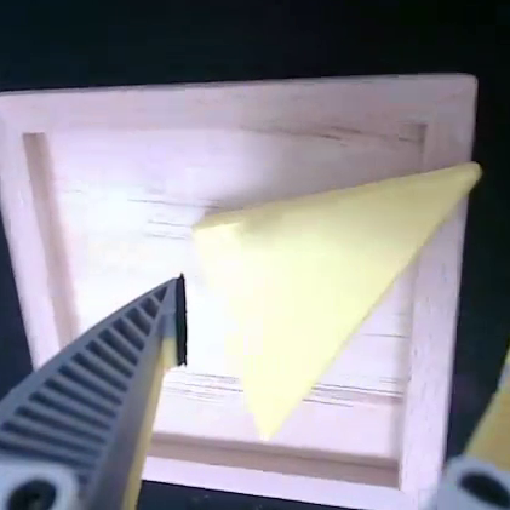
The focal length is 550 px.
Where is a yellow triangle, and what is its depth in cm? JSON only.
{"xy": [320, 280], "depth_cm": 13.8}
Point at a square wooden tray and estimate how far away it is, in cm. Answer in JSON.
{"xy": [5, 206], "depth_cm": 16.3}
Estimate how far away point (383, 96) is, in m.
0.125
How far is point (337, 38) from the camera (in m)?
0.127
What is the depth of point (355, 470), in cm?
16.2
